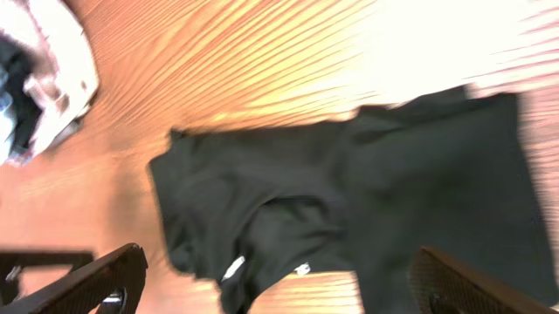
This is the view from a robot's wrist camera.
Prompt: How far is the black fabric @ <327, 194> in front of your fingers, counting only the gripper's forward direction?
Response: 0.136 m

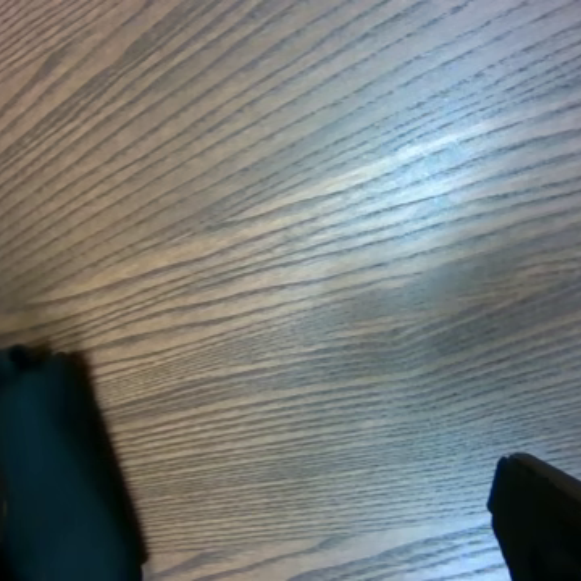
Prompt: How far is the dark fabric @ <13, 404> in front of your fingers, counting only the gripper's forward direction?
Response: 0.143 m

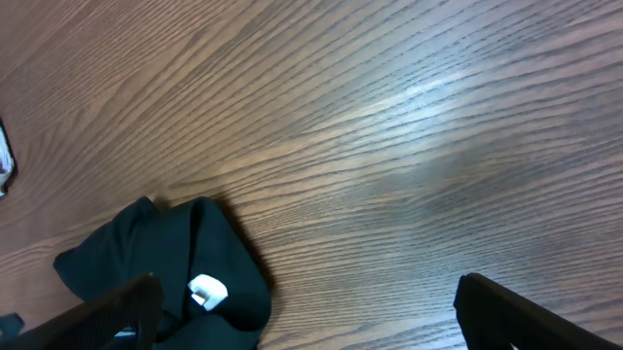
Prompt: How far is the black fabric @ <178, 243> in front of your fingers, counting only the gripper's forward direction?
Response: 0.147 m

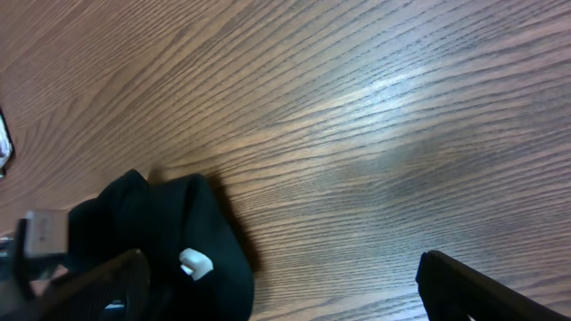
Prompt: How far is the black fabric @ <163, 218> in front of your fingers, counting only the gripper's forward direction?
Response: 0.155 m

